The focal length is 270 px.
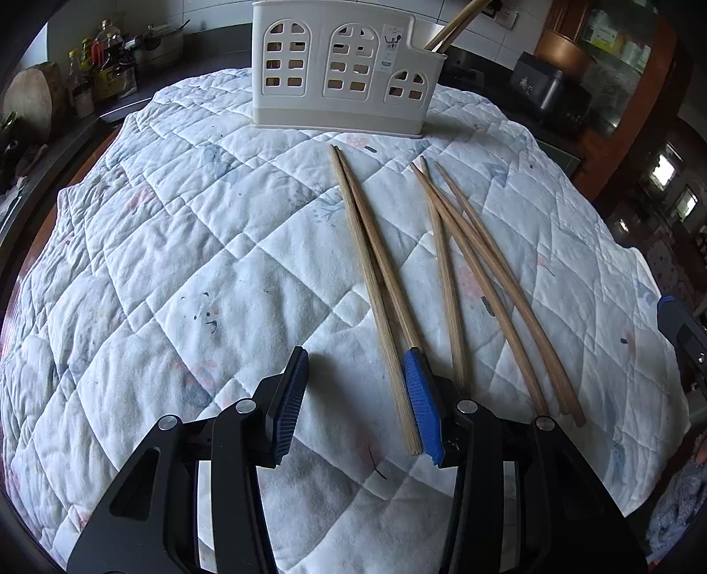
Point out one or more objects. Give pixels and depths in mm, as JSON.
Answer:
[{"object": "white slotted utensil holder", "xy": [335, 79], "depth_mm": 202}, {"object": "quilted cloth", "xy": [176, 264], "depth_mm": 139}]

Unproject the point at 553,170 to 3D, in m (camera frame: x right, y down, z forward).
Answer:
(0.316, -0.185, 0.325)

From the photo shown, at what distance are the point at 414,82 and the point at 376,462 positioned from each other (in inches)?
12.06

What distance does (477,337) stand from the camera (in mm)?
143

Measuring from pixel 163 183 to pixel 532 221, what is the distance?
13.52 inches

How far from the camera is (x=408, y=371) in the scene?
0.375ft

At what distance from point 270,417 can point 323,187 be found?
0.540 feet

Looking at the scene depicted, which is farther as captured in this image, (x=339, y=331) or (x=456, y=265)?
(x=456, y=265)

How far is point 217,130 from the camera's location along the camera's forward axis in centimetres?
23.0

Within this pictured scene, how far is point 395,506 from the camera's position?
91 mm

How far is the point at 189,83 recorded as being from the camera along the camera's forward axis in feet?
1.114

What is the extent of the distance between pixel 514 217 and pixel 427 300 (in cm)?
14.8

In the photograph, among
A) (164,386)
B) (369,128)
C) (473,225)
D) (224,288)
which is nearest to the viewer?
(164,386)

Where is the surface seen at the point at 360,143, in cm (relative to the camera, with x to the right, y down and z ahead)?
(0.4, -13.9, 24.0)

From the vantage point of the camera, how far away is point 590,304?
0.588 feet

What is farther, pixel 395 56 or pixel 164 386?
pixel 395 56

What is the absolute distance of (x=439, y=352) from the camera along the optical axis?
0.135 m

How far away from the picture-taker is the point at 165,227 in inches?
6.00
